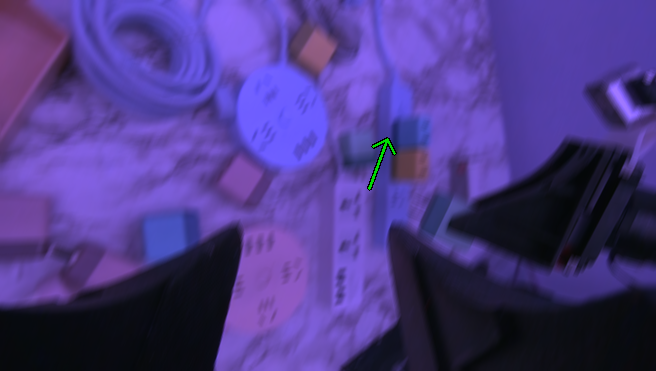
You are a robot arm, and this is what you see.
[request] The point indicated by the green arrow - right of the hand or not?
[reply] yes
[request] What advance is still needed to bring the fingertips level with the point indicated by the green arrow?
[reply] 0.26 m forward.
